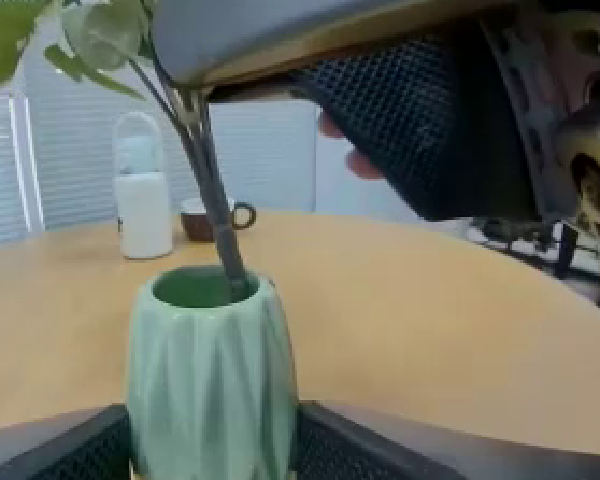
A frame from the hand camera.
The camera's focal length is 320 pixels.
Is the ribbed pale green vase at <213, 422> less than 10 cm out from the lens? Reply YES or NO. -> YES
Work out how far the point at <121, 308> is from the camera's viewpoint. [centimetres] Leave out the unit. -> 29.8
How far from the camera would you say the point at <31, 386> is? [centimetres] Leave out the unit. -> 17.0
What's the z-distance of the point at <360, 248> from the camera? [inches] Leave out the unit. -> 21.0
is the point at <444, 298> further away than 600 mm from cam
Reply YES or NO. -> NO
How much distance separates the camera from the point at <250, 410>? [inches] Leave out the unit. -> 2.8
